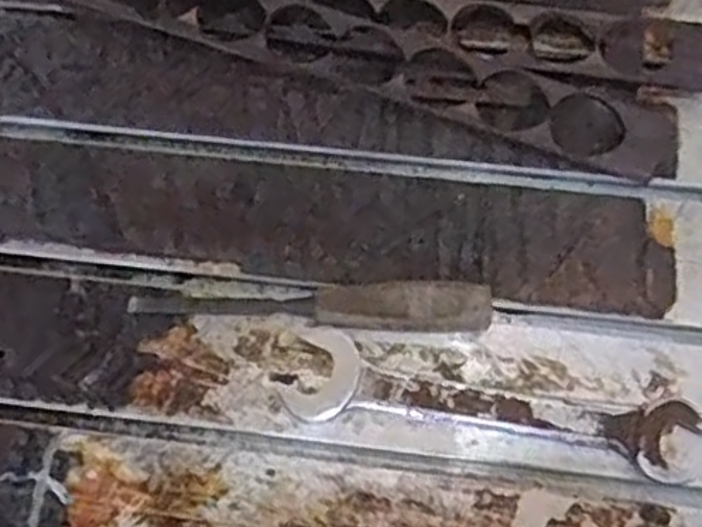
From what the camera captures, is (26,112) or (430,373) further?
(26,112)

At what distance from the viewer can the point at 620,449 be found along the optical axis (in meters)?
0.550

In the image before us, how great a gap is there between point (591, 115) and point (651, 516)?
26.2cm

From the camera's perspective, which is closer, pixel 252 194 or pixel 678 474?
pixel 678 474

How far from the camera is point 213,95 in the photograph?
25.62 inches

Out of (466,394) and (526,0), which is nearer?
(466,394)

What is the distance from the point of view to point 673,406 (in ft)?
1.839

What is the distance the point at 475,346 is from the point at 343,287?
0.092m

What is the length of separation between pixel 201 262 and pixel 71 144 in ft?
0.438

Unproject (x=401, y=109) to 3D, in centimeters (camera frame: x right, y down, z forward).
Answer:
(3.6, -10.8, 63.3)

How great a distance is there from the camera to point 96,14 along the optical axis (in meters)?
0.666

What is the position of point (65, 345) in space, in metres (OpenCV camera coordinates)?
(-0.184, 0.053, 0.590)

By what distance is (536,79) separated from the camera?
24.43 inches

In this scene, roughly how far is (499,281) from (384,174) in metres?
0.109

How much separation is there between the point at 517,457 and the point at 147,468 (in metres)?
0.226

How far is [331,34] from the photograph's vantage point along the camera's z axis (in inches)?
25.28

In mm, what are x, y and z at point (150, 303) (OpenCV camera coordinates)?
(-132, 26, 598)

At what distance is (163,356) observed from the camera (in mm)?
586

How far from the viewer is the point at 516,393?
0.567 meters

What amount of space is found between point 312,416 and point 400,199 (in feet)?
0.507

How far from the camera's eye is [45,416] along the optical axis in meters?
0.576
